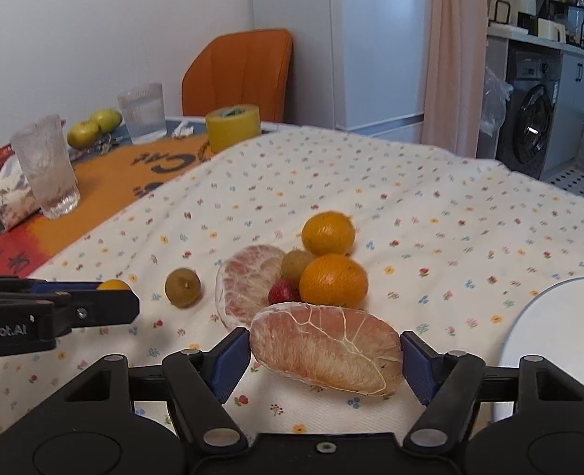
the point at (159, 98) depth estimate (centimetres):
56.8
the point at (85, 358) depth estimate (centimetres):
20.4
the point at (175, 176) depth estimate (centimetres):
44.2
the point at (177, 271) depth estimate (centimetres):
24.3
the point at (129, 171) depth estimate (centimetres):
48.5
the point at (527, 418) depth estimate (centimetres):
5.0
